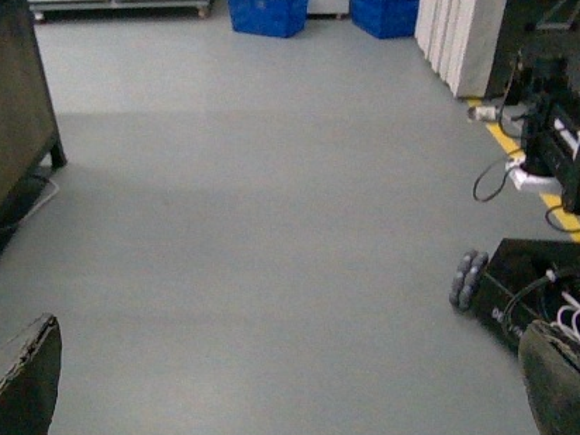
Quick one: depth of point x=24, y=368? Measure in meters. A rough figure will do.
around 0.08m
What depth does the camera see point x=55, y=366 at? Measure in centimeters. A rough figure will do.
around 9cm
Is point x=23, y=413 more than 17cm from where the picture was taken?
no
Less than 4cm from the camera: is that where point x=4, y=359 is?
no
